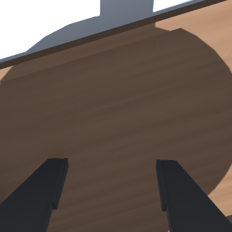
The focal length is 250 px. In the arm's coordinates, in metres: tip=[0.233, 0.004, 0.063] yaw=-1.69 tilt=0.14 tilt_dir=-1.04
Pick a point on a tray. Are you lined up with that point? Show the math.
Tray: pixel (135, 118)
Where the gripper would land: (111, 151)
Offset right in the picture: about 0.009 m
Offset up in the picture: about 0.013 m
Picture right, in the arm's axes = (cos(yaw), sin(yaw)) = (cos(-1.69), sin(-1.69)) = (-0.119, -0.993)
Picture up, in the arm's axes = (-sin(yaw), cos(yaw)) = (0.993, -0.119)
Move = offset right * picture right + offset up * picture up = 0.009 * (-0.119, -0.993) + 0.013 * (0.993, -0.119) = (0.012, -0.010) m
Target = tip + move = (0.233, 0.004) + (0.012, -0.010) = (0.245, -0.006) m
Length of the move = sqrt(0.012^2 + (-0.010)^2) = 0.016 m
Lined up (within 0.02 m)? 0.016 < 0.02, so yes
